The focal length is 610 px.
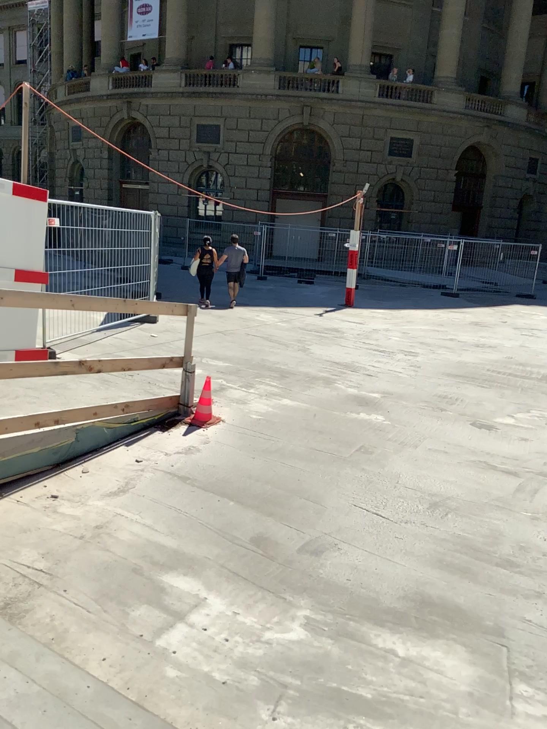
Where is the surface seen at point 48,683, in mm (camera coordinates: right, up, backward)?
(-944, -1340, -2529)

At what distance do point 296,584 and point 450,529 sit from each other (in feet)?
4.37

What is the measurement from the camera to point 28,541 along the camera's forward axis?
12.8ft

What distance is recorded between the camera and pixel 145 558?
3.77 meters

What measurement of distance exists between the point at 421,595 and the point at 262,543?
1054 millimetres

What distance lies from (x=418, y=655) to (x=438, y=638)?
0.19m

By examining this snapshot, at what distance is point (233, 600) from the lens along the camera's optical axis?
3.43 metres

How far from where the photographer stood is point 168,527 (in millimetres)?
4125

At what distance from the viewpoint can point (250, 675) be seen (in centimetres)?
287

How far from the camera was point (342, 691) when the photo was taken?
2814mm

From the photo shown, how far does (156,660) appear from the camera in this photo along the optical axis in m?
2.93

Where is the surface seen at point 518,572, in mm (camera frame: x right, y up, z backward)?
(1541, -1328, -3834)

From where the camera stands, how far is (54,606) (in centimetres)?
327

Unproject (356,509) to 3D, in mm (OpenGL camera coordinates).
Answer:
(610, -1105, -4543)

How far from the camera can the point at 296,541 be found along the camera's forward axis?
13.3 ft
